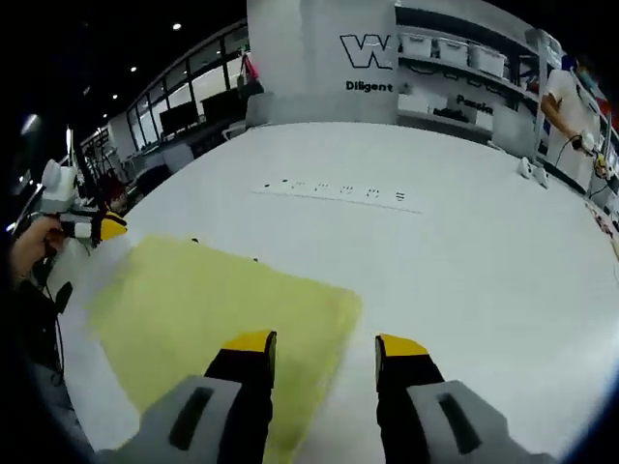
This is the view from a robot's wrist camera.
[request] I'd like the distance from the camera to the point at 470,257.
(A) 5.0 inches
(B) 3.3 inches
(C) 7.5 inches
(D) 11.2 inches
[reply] C
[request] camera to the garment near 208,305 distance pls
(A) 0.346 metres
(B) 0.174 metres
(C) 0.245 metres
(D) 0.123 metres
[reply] B
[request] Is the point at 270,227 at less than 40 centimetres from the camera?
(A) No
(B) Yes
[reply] B
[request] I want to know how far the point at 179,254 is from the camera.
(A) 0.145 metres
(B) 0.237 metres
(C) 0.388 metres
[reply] B
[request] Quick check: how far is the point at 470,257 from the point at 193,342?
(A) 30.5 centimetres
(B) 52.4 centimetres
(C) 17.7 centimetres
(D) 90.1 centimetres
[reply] A
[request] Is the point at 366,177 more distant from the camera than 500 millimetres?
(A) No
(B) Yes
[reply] A
